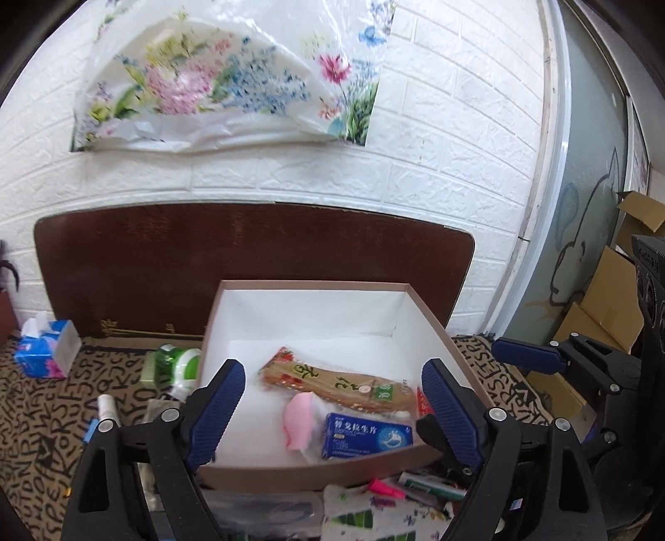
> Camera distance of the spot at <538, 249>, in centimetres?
48.5
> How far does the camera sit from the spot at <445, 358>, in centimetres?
30.8
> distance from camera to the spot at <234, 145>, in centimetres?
27.1
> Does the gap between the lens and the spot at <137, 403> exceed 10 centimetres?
Yes
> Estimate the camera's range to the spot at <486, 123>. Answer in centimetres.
33.7
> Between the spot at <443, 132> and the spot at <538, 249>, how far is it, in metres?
0.399
